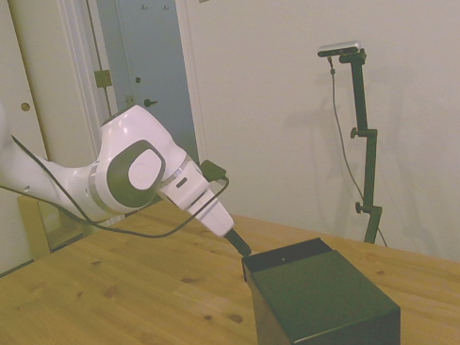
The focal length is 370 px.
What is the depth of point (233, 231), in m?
0.662
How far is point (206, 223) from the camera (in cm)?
59.7
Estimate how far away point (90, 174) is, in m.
0.556
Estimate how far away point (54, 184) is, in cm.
57.1
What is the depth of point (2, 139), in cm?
43.6
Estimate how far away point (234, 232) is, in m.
0.664
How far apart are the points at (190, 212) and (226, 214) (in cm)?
5.9
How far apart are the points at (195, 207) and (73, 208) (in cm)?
19.3
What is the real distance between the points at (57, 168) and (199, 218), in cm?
23.8
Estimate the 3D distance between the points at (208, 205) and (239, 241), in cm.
12.3
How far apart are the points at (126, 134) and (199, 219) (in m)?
0.176
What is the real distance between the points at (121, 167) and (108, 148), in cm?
4.9
